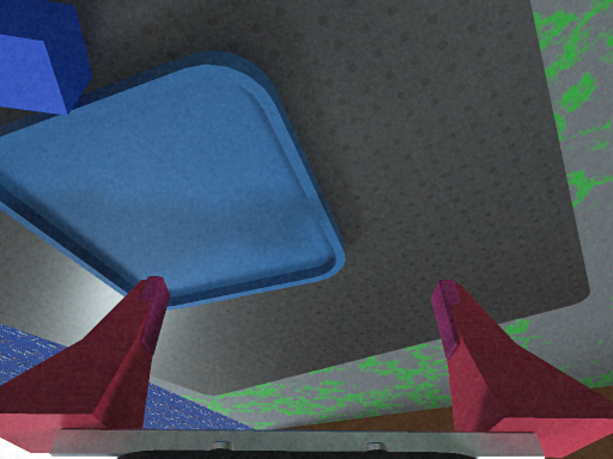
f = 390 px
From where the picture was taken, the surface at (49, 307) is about 28.2 centimetres away.
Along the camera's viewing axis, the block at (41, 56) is 11.6 centimetres out.
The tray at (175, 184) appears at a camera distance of 18.7 centimetres.
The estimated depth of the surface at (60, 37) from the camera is 12.1 centimetres.
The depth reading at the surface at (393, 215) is 21.1 centimetres.
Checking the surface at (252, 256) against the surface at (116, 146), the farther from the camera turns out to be the surface at (252, 256).
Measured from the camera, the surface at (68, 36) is 12.6 centimetres away.
